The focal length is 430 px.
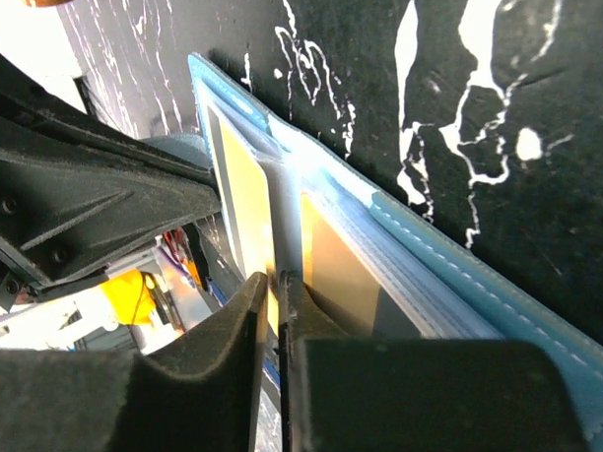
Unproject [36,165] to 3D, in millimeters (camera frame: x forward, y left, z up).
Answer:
(148, 94, 21)

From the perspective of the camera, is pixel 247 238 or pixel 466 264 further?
pixel 247 238

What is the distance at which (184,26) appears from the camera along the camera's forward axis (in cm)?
16.1

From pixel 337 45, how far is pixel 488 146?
1.56 inches

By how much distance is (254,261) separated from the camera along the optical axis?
0.16m

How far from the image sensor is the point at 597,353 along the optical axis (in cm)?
6.4

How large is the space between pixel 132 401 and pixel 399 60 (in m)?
0.07

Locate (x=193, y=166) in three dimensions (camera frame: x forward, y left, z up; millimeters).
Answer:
(176, 45, 24)

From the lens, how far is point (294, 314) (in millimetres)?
99

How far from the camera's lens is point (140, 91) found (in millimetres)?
275

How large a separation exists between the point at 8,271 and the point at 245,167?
11.6 centimetres

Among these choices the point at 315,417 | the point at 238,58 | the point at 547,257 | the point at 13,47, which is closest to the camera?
the point at 315,417

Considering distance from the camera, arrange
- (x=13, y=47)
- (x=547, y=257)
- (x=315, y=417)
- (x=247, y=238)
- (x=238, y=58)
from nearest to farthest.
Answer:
(x=315, y=417)
(x=547, y=257)
(x=238, y=58)
(x=247, y=238)
(x=13, y=47)

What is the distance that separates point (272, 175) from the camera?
0.397ft

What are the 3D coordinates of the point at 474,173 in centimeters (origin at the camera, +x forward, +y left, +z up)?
(7.2, -2.9, 0.9)

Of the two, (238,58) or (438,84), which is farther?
(238,58)

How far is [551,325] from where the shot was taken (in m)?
0.07

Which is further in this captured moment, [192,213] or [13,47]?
[13,47]

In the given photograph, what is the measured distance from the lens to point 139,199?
171 millimetres

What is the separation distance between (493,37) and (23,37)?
65.6 cm

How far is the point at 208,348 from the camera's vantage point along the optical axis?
0.08 meters

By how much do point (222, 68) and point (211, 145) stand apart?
0.03 meters

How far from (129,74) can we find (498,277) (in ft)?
0.93
